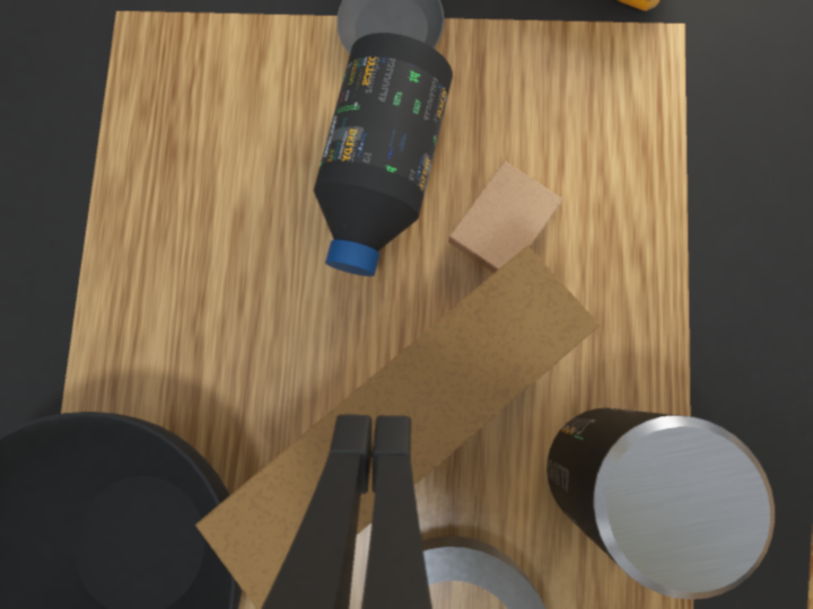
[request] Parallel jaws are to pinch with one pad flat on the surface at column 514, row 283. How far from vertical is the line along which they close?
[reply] ~0 degrees
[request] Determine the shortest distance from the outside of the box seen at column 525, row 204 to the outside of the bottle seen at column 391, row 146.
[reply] ~2.3 cm
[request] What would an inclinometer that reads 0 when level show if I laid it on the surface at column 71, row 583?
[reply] ~37 degrees
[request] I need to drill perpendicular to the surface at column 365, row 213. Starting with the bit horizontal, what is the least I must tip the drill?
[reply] ~52 degrees
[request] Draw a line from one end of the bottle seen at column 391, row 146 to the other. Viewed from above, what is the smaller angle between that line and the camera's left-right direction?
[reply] ~77 degrees
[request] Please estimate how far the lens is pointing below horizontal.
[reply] ~81 degrees
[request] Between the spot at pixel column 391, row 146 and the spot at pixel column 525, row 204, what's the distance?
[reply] ~9.5 cm
